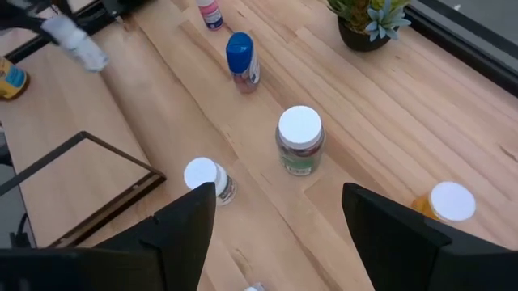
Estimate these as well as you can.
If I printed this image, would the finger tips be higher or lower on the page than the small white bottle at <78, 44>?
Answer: Lower.
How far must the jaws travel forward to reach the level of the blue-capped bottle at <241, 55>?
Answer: Roughly 32.5 cm.
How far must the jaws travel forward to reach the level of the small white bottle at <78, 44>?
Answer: Roughly 32.9 cm.
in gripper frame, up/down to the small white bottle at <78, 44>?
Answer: Up by 6.4 cm.
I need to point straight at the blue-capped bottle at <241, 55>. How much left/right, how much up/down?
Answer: Left by 3.4 cm / up by 4.8 cm.
